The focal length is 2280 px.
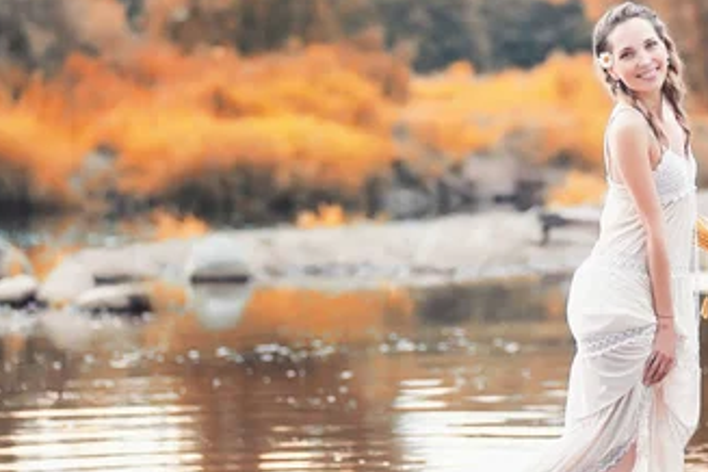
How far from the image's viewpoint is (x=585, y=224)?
78.1ft

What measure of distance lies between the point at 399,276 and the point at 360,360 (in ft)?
28.2

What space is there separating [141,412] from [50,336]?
197 inches

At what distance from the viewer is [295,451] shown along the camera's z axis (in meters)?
9.31

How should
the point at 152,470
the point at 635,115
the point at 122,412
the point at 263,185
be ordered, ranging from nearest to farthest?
1. the point at 635,115
2. the point at 152,470
3. the point at 122,412
4. the point at 263,185

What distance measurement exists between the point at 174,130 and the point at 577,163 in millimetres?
5697

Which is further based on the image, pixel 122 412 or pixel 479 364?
pixel 479 364

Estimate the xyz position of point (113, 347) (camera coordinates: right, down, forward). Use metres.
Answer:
(-1.53, 0.71, 14.63)

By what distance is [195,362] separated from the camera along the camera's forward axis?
1342 centimetres

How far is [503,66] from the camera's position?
32532mm

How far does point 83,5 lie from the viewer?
32.4 meters

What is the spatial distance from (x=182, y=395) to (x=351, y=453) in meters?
2.61

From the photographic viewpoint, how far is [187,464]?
8.95 metres

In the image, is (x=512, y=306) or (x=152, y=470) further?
(x=512, y=306)

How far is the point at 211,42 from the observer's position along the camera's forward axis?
32.1 metres

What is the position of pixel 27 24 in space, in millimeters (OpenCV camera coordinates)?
(-4604, -2975, 32301)

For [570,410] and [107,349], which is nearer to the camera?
[570,410]

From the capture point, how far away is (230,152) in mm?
31891

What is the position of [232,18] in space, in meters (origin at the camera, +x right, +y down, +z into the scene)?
(-1.69, -3.04, 31.90)

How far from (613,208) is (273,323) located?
10.7 metres

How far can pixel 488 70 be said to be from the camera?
32539 mm

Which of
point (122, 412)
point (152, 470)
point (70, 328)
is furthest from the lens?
point (70, 328)

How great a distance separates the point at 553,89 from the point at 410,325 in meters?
16.8
